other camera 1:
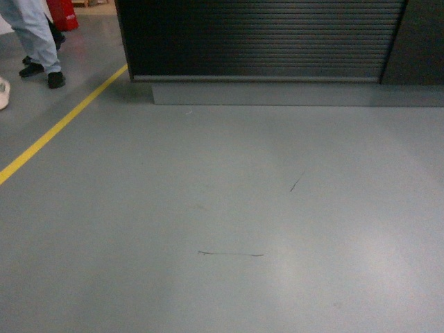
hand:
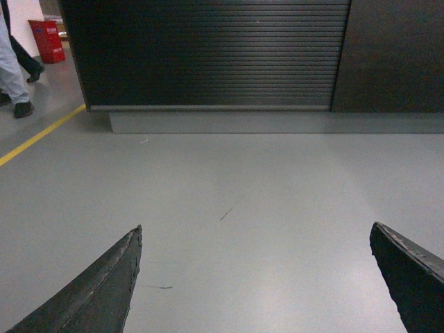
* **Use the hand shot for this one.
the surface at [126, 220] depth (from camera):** 1.0 metres
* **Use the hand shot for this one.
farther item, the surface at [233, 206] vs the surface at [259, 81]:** The surface at [259, 81]
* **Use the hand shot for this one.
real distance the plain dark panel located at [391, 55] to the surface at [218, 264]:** 1.3 metres
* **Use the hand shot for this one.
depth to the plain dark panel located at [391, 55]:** 1.4 metres
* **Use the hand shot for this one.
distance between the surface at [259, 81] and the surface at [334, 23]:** 0.4 metres
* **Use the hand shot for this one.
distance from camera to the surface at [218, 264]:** 0.8 metres
